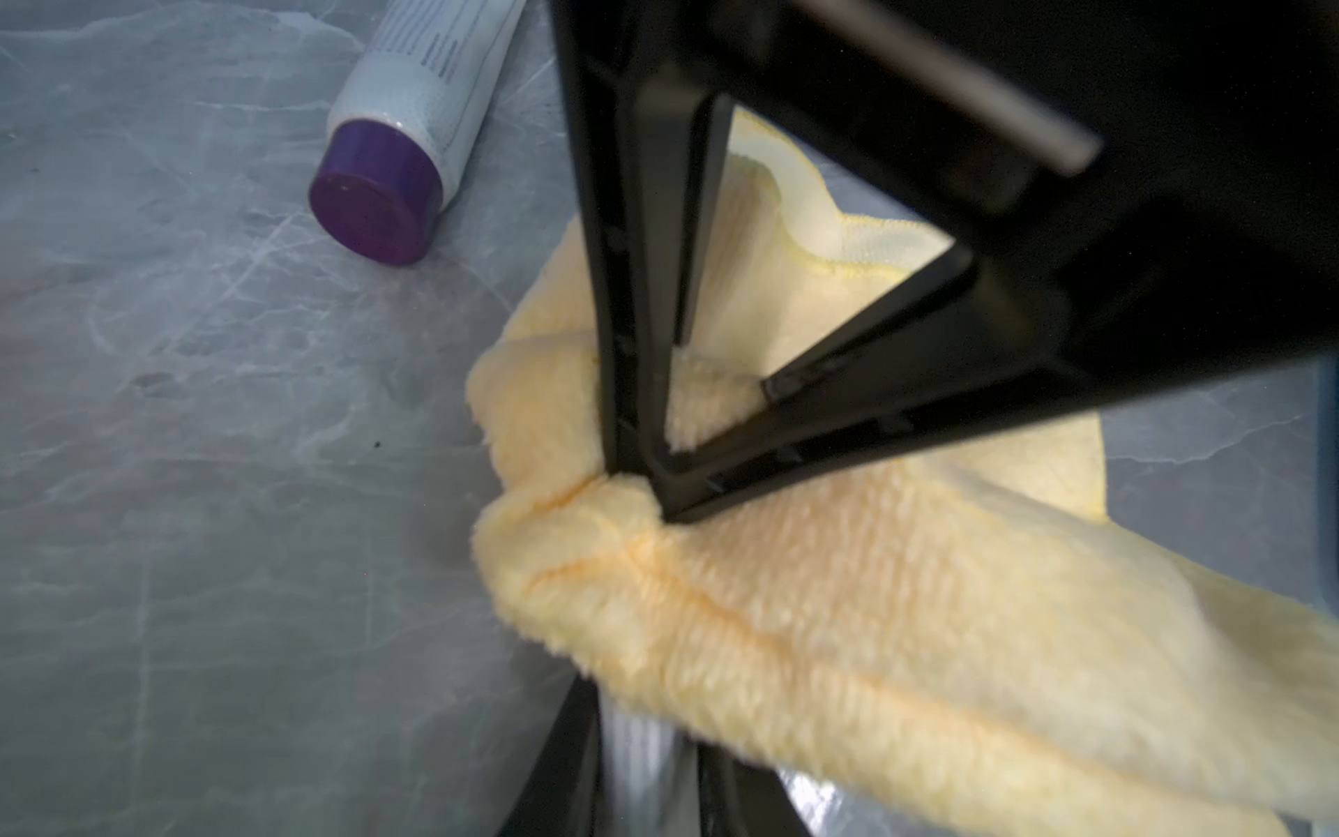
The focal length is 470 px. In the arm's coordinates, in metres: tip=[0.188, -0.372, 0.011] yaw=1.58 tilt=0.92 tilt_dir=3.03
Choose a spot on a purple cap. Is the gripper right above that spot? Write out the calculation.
Purple cap: pixel (374, 196)
Spot straight below the gripper: (659, 676)
Offset right in the image: about -0.072 m
Offset up in the image: about 0.098 m
Image right, in the arm's axes = (cos(yaw), sin(yaw)) = (cos(1.58), sin(1.58)) = (-0.009, 1.000)
Image up, in the arm's axes = (-sin(yaw), cos(yaw)) = (-1.000, -0.009)
Move = offset right * image right + offset up * image up = -0.072 * (-0.009, 1.000) + 0.098 * (-1.000, -0.009) = (-0.097, -0.073) m
Target = tip + move = (0.188, -0.372) + (-0.097, -0.073) = (0.091, -0.445) m
Distance to move = sqrt((-0.097)^2 + (-0.073)^2) = 0.121 m
Lined up (within 0.02 m)? 0.121 >= 0.02, so no
